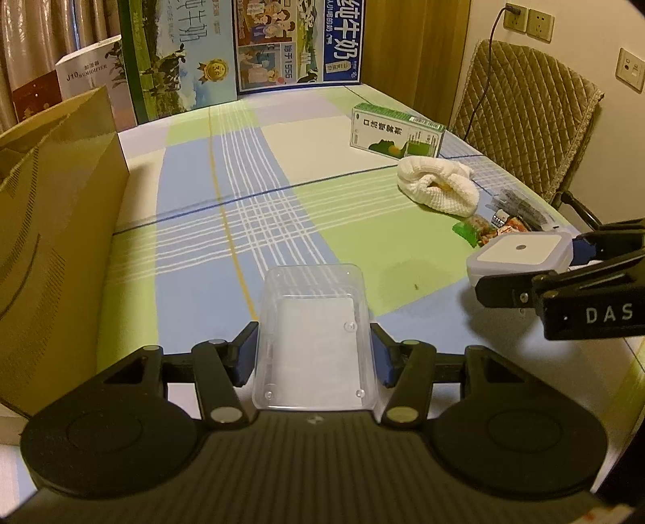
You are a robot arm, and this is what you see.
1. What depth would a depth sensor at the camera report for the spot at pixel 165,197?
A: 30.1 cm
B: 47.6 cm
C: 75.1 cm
A
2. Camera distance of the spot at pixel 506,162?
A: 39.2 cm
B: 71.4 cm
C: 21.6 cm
B
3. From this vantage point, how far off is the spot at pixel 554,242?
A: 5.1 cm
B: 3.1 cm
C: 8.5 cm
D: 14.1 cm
D
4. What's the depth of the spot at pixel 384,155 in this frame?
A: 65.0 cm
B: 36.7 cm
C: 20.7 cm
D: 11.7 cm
B
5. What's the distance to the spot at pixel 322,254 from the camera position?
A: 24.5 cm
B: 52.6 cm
A
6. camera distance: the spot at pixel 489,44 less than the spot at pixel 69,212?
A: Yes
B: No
B
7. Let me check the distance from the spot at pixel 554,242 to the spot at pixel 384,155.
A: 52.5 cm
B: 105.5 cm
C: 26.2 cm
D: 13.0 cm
C
